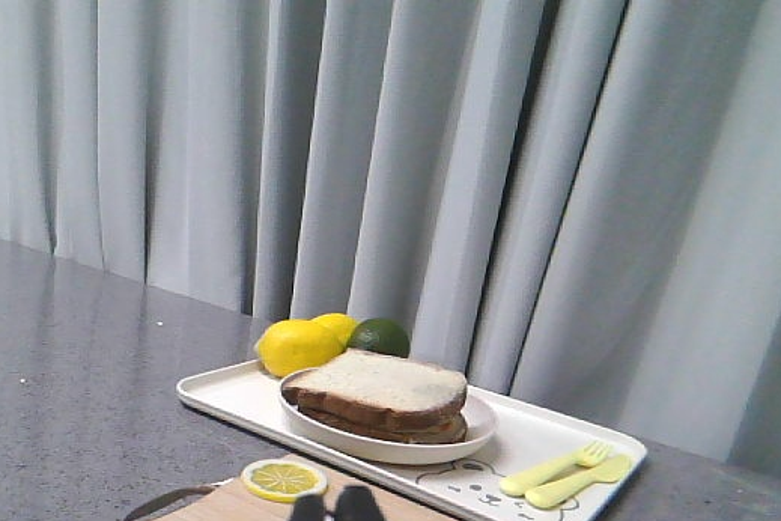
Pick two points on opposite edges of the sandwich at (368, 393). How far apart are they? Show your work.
Actual size ≈ 14.8 cm
Opposite edges: (289, 379), (459, 411)
Size in the image = √((459 - 289)² + (411 - 379)²) = 173 px
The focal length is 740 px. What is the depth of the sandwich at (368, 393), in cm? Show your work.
Depth = focal length · actual size / size in the image = 740 · 14.8 / 173 = 63.3 cm
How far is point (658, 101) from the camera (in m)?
0.72
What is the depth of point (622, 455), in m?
0.66
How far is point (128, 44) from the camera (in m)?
1.06
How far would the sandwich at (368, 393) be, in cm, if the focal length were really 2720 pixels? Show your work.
Depth = focal length · actual size / size in the image = 2720 · 14.8 / 173 = 232.7 cm
